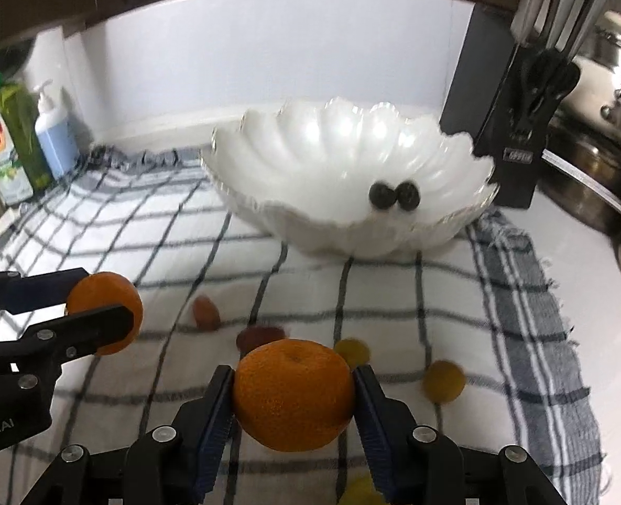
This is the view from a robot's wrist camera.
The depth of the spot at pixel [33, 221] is 13.5 in.
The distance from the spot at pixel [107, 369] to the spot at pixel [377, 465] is 7.9 in.
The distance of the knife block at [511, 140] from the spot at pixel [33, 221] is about 24.8 in.
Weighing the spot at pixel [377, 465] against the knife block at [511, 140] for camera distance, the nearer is the spot at pixel [377, 465].
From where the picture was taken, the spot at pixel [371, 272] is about 10.1 in away.
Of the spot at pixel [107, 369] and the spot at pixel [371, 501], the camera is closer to the spot at pixel [371, 501].
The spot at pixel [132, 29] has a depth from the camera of 13.4 in.
